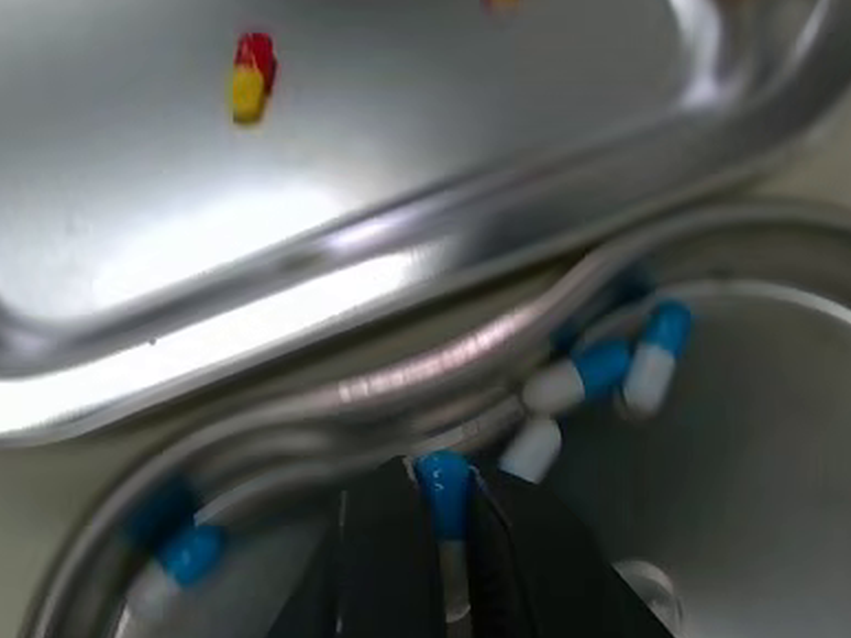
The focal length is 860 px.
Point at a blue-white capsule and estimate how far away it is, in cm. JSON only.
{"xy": [669, 326], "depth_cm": 15.3}
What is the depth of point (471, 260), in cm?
14.2
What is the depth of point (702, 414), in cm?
15.5
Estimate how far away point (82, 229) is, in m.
0.18
